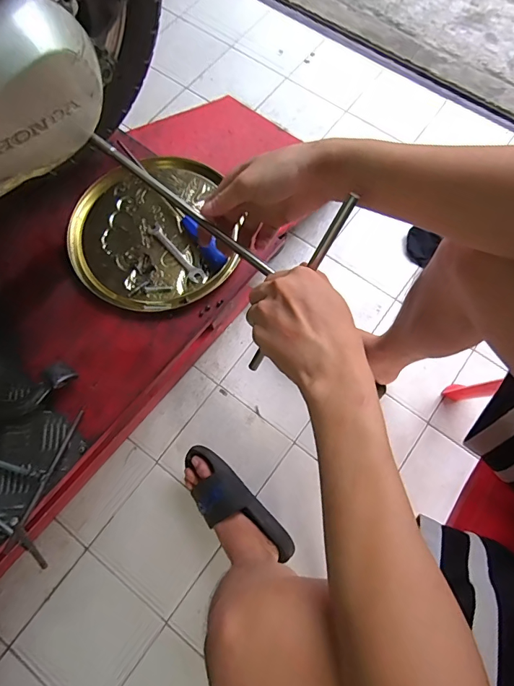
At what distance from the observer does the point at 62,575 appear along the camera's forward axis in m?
0.78

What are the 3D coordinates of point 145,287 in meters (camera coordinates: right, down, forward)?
(-0.159, -0.079, 0.588)

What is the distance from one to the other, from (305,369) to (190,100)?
1.09 meters

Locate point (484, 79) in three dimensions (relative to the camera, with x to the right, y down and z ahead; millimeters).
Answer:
(671, -777, 1214)

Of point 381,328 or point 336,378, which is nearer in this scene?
point 336,378

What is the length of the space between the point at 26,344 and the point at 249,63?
3.391 feet

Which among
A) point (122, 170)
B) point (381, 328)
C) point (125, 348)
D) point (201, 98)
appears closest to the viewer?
point (125, 348)

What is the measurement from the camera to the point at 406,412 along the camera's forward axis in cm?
86.1

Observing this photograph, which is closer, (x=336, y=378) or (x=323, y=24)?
(x=336, y=378)

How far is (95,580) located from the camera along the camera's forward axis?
2.535ft

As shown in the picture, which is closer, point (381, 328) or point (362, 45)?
point (381, 328)

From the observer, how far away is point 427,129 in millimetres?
1120

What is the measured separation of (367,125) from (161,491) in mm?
1050

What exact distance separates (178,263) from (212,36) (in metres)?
0.98

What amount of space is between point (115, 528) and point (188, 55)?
1.24 metres

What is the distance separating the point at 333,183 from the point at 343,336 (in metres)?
0.14

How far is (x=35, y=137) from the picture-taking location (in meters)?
0.36

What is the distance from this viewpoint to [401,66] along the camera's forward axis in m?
1.18

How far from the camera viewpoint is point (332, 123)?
111.3 centimetres

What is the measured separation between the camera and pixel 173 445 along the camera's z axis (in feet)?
2.75

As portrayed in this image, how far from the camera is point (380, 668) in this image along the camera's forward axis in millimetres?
216

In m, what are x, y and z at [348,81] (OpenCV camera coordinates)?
(0.252, -0.719, 1.135)

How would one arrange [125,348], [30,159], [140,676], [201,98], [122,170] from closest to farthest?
[30,159], [125,348], [122,170], [140,676], [201,98]
